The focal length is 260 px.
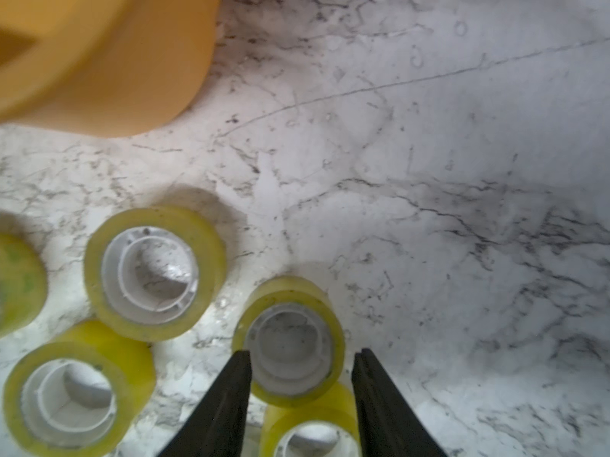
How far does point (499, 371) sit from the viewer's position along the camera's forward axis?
0.128 metres

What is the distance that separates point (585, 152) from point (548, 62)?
0.042 m

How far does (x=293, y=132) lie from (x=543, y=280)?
0.135 meters

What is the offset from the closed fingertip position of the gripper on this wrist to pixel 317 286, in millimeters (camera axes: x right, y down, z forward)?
(6, -24, 22)

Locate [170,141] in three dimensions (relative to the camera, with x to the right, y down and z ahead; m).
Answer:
(-0.058, -0.035, 0.109)

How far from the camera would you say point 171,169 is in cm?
11.0

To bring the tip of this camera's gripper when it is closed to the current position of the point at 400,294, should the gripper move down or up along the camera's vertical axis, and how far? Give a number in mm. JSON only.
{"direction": "up", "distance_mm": 20}

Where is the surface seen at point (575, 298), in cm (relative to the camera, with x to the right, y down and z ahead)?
(13.1, 3.1, 12.6)

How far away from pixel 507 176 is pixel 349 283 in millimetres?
86

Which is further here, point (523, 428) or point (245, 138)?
point (523, 428)

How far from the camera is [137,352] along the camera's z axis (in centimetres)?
11.2

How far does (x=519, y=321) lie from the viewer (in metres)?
0.126

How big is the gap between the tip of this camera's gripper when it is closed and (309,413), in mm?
27

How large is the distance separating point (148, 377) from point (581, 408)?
0.211 metres

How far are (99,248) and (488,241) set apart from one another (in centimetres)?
16.5

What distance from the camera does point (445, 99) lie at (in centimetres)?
11.3

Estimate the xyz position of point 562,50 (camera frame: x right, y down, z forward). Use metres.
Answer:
(0.114, -0.074, 0.113)

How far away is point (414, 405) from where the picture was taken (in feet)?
0.419

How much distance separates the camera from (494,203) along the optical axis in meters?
0.119

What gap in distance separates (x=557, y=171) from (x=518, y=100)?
3.6 centimetres

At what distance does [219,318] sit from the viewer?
11.9 centimetres

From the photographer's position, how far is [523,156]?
4.61 inches

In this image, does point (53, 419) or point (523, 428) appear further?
point (523, 428)

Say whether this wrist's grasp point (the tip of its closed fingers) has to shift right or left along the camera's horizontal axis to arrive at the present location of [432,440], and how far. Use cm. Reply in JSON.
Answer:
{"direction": "right", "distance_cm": 2.9}
